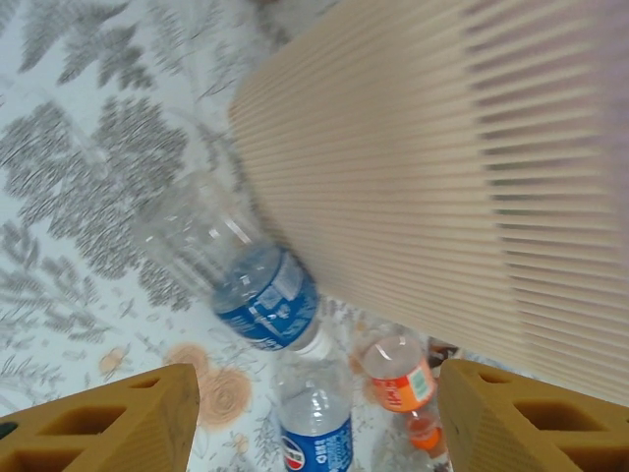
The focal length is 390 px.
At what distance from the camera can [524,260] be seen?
13.6cm

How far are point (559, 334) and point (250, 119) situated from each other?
0.21m

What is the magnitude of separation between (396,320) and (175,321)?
151 millimetres

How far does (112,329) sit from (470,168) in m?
0.23

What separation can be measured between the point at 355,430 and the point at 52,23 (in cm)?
40.1

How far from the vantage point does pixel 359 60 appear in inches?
6.64

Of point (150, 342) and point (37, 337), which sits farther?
point (150, 342)

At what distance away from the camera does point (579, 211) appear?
0.389 feet

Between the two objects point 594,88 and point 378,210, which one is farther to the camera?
point 378,210

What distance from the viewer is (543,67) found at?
113 millimetres

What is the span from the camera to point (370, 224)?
199 mm

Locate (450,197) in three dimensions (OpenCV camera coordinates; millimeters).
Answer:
(55, -15, 153)

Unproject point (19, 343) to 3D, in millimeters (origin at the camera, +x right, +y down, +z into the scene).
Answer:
(-165, 61, 217)

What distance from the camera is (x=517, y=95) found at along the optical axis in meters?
0.12

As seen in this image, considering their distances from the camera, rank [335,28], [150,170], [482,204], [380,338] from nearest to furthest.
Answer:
[482,204] → [335,28] → [150,170] → [380,338]

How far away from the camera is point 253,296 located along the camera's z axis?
23.8 cm

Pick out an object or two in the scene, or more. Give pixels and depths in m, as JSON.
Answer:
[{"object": "blue label", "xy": [261, 296], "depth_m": 0.239}]

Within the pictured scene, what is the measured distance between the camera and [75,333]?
0.764ft
